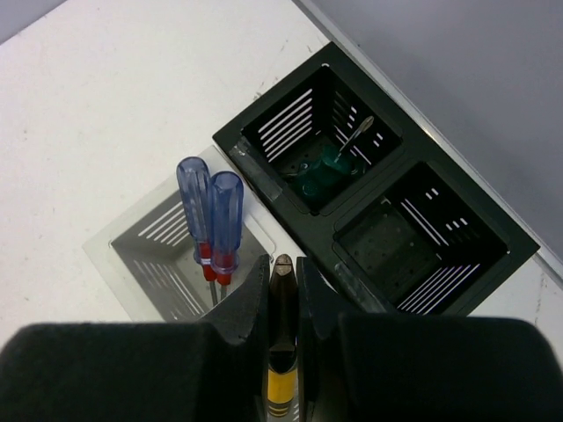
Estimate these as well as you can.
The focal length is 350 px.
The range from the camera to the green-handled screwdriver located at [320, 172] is 251 millimeters.
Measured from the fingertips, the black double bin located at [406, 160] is 117 millimeters away.
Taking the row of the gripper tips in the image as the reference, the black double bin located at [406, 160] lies above it.
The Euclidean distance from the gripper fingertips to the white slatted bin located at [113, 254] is 123 millimeters.
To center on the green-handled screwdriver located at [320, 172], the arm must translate right.
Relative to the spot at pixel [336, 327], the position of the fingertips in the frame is higher.
